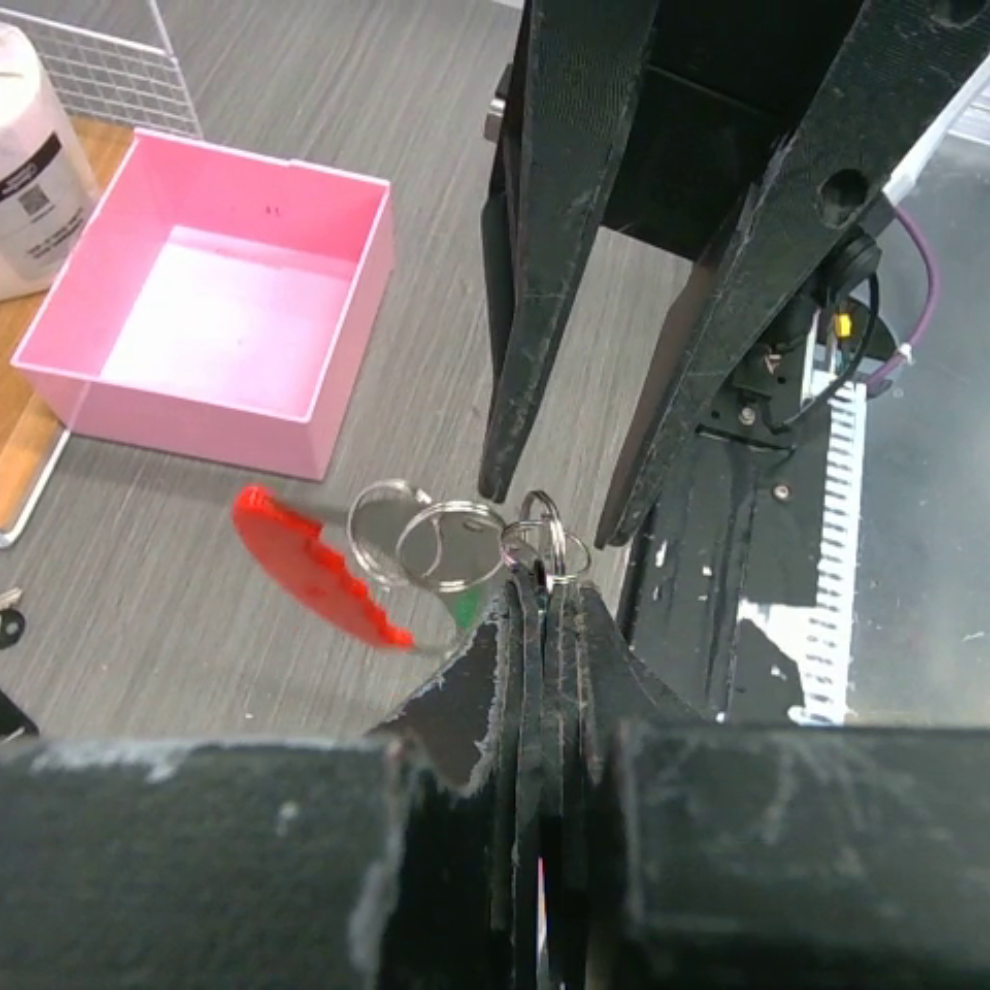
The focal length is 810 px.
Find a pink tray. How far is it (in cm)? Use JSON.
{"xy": [207, 314], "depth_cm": 50.1}
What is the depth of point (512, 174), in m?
0.142
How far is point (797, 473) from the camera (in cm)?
51.4
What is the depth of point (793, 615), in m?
0.475
